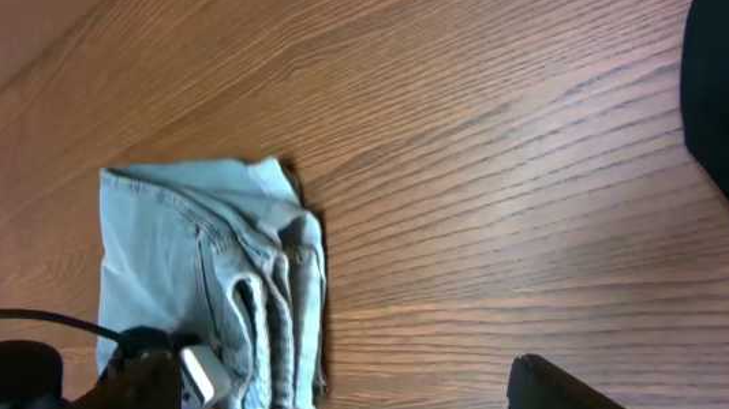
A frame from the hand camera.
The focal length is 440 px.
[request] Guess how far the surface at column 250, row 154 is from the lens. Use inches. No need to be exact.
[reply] 16 in
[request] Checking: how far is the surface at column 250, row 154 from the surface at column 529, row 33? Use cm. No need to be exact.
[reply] 24 cm
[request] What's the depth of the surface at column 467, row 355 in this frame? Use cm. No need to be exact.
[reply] 31 cm
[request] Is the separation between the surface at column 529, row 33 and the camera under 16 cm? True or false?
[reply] false
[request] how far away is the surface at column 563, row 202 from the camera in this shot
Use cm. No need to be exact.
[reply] 28 cm
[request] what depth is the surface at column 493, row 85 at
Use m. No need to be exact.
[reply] 0.29 m
